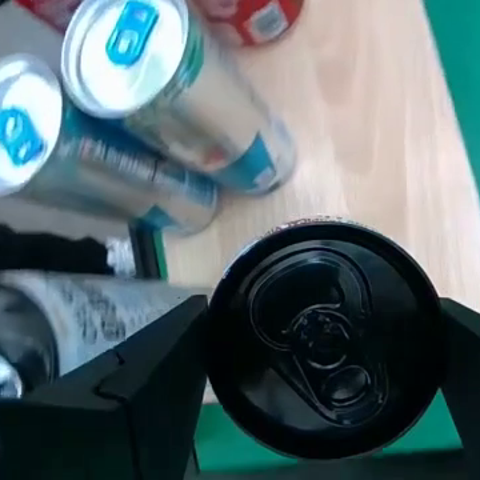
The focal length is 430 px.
> compared to the black can @ (327, 326), is the red can @ (251, 22) closer to or farther from the camera?
farther
> State which side of the image the red can @ (251, 22) should be moved toward to align with the gripper.
right
> Ignoring left and right, is the silver can @ (46, 320) up or down from the red can @ (251, 22) in the picture?
down
> In this wrist-camera image, is the red can @ (251, 22) closer to the camera than the silver can @ (46, 320) or farther from it?
farther
> Which direction on screen, down or up, brings the red can @ (251, 22) to the black can @ (327, 326)?
down
> For the black can @ (327, 326) to end up at the silver can @ (46, 320), does it shift right or left?
left
